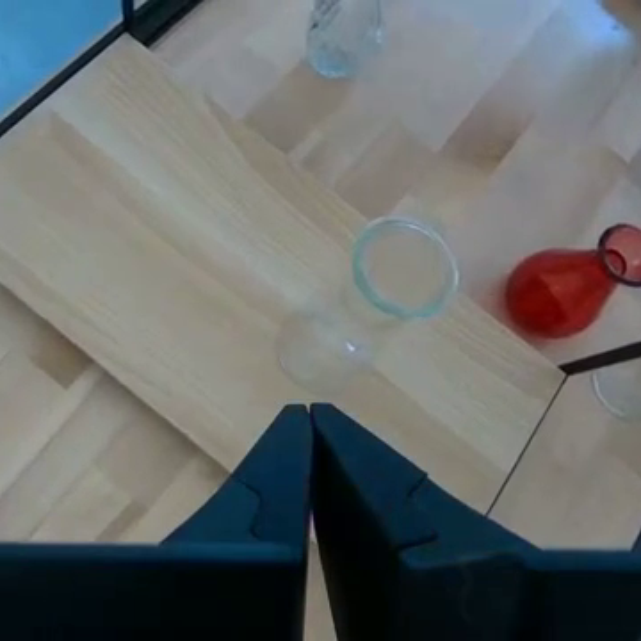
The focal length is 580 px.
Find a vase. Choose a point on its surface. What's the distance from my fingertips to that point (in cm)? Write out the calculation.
Where the fingertips would meet: pixel (304, 427), depth: about 11.0 cm
Vase: pixel (563, 282), depth: about 40.9 cm
Ahead = object depth - fingertip depth = 40.9 - 11.0 = 29.9 cm
Right of the fingertips: about 21.3 cm
Down from the fingertips: about -5.0 cm
Distance = sqrt(ahead^2 + right^2 + down^2) = sqrt(29.9^2 + 21.3^2 + (-5.0)^2) = 37.0 cm
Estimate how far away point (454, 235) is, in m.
0.47
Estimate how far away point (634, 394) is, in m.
0.45
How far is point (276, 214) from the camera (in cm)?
40.1
